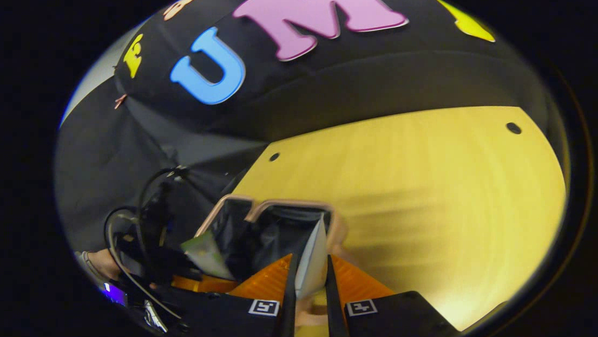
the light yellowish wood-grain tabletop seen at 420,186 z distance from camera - 12.0 inches
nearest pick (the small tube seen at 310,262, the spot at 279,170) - the small tube seen at 310,262
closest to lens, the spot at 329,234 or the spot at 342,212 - the spot at 329,234
